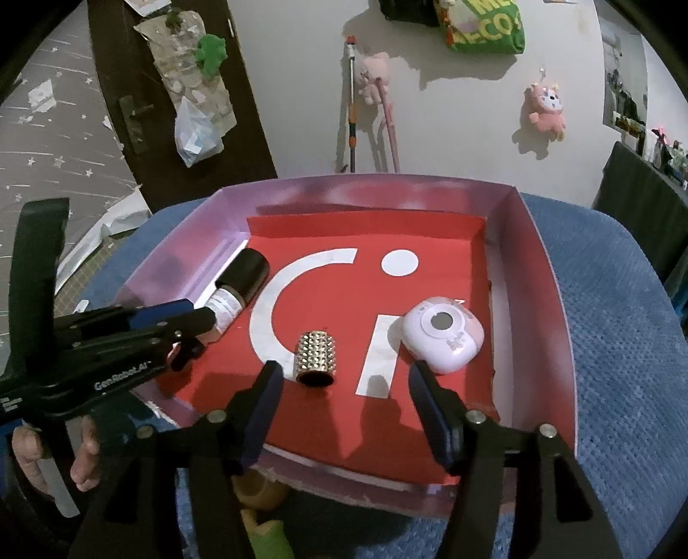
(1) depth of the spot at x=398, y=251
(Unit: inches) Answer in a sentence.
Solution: The camera sees the spot at x=398, y=251 at a depth of 9.2 in.
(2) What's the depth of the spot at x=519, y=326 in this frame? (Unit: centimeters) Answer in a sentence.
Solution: The spot at x=519, y=326 is at a depth of 14.5 cm.
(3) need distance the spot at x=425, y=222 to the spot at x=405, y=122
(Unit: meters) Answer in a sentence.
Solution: Measured in 3D, the distance from the spot at x=425, y=222 to the spot at x=405, y=122 is 1.064 m.
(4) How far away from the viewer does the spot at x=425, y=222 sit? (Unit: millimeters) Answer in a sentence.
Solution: The spot at x=425, y=222 lies at roughly 227 mm from the camera.
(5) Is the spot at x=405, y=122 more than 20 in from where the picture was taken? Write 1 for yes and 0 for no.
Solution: 1
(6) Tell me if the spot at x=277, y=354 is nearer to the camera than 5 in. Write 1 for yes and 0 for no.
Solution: 0
